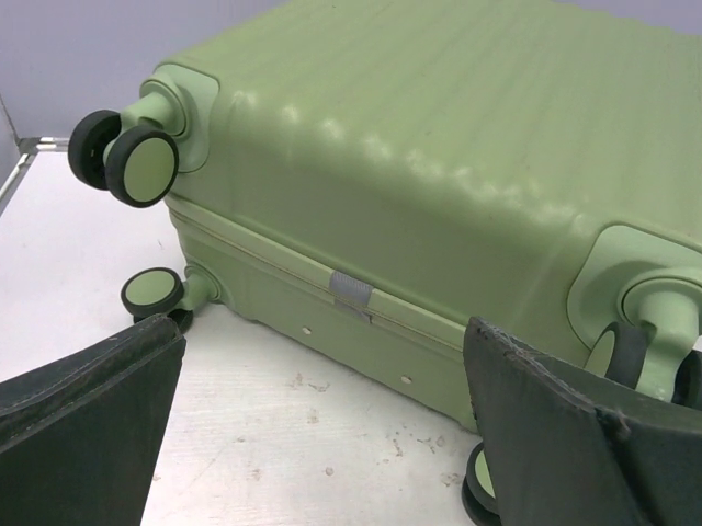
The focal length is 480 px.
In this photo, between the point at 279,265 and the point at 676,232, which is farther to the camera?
the point at 279,265

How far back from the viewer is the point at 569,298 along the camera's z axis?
10.38 inches

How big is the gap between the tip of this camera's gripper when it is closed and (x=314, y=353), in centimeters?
31.7

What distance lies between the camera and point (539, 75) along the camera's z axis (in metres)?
0.365

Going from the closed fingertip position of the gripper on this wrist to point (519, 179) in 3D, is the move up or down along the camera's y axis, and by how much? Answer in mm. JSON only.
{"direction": "up", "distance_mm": 65}

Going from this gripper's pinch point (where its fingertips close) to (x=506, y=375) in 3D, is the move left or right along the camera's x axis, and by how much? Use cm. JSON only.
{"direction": "right", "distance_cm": 4.7}

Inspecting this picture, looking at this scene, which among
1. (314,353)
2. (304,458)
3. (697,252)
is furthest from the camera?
(314,353)

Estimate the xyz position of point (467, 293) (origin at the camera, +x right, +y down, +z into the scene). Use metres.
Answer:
(0.073, 0.019, 0.302)

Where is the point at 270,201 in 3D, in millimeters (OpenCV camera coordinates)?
(-56, -43, 330)

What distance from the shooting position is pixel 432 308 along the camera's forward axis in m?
0.322

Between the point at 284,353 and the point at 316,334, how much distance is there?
5.8cm

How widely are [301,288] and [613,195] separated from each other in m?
0.219

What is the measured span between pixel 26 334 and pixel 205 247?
0.203 meters

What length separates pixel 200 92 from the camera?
1.027 feet

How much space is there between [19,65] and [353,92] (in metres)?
0.536

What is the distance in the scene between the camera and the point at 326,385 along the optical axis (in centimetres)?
43.5

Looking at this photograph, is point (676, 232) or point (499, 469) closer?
point (499, 469)

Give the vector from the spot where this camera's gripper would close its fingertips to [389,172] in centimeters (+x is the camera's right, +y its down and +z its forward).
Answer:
(3.3, -7.2, 13.0)

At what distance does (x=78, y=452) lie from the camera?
0.089 meters

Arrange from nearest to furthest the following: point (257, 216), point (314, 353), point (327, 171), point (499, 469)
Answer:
point (499, 469) → point (327, 171) → point (257, 216) → point (314, 353)

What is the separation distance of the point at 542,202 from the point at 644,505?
21.7 cm

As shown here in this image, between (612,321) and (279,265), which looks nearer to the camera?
(612,321)

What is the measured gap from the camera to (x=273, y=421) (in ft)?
1.326

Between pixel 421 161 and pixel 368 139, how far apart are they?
3.5cm

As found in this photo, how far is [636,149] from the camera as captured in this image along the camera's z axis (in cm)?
29.9

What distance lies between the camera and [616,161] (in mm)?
287

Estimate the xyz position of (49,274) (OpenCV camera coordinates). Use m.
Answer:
(-0.320, 0.012, 0.488)
